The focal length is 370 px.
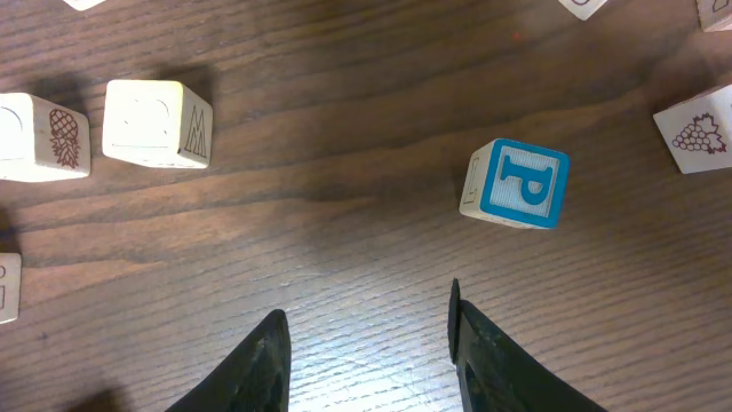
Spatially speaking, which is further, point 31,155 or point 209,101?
point 209,101

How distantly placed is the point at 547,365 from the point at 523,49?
0.475 feet

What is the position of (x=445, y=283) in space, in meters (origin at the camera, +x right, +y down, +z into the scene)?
(0.037, 0.035, 0.167)

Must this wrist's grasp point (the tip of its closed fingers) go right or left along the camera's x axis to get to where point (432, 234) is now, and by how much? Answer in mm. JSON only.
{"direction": "right", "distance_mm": 32}

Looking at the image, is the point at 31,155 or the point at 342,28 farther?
the point at 342,28

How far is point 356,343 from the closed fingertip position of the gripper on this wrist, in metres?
0.076

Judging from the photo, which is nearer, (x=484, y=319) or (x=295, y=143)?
(x=484, y=319)

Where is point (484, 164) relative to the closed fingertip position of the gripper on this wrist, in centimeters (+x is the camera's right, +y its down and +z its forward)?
(4.7, -5.0, 4.9)

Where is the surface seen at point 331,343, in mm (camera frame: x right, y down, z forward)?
(-14, 62, 165)

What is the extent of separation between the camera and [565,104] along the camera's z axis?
0.562 ft

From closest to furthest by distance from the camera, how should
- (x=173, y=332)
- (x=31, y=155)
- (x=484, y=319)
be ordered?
(x=484, y=319), (x=31, y=155), (x=173, y=332)

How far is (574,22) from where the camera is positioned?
0.174 m

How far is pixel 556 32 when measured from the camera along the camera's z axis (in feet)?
0.569

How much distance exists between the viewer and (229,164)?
171mm

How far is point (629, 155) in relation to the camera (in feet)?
0.556

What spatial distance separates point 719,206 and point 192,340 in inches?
9.72

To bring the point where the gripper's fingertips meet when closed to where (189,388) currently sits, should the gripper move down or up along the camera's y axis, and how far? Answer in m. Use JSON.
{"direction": "down", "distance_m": 0.048}

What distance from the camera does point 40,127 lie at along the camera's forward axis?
0.476 feet

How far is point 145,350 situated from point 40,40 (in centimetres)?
15.4

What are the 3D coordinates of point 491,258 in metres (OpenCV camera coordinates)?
(0.058, 0.024, 0.167)

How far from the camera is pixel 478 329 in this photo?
7.7 centimetres

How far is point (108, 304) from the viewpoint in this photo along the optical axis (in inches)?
6.58

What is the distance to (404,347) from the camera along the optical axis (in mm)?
165

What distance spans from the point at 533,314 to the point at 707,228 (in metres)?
0.089

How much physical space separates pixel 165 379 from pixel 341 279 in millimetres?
91

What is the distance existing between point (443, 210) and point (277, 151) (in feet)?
0.264

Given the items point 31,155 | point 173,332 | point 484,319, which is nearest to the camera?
point 484,319
